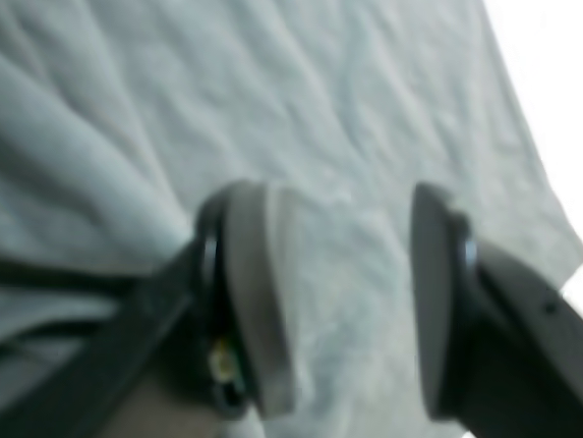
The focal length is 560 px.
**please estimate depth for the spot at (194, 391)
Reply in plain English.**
The depth is 89 mm.

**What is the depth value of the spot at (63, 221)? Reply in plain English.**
I'd estimate 154 mm.

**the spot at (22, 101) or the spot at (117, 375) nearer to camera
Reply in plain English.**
The spot at (117, 375) is closer to the camera.

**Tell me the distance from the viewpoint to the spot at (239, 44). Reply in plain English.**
Somewhere near 200 mm.

